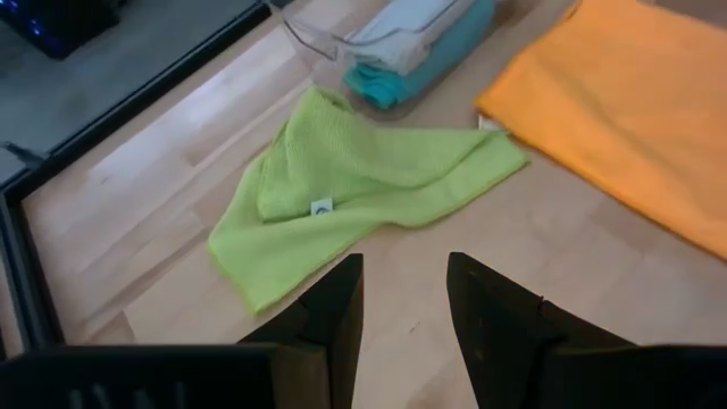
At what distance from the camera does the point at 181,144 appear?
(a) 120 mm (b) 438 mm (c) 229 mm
b
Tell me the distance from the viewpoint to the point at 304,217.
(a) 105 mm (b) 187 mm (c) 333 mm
c
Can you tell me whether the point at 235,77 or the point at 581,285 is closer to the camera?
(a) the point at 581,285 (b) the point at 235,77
a
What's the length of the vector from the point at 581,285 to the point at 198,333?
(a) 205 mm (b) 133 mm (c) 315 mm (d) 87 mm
c
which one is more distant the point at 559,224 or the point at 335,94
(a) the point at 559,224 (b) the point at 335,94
b
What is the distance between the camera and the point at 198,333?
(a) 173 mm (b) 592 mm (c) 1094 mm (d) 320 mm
d
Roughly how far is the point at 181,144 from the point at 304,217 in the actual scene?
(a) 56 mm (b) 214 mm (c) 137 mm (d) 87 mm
b
